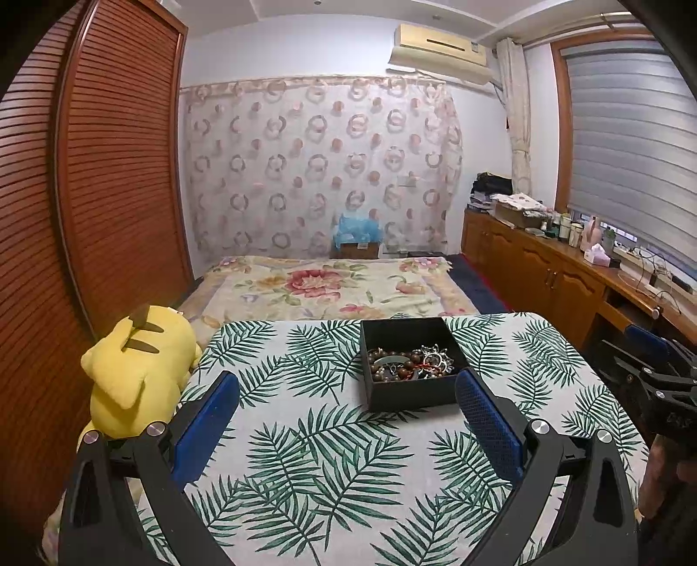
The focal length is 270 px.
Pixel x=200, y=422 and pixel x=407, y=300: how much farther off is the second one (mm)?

1078

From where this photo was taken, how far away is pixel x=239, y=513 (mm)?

182

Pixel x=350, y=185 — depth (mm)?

2048

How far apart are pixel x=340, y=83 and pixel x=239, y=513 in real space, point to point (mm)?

2383

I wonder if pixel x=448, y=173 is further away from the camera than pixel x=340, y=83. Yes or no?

Yes.

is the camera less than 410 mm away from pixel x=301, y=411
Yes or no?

Yes.

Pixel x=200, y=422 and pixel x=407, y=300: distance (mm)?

1122

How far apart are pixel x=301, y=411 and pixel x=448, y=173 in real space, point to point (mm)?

2279

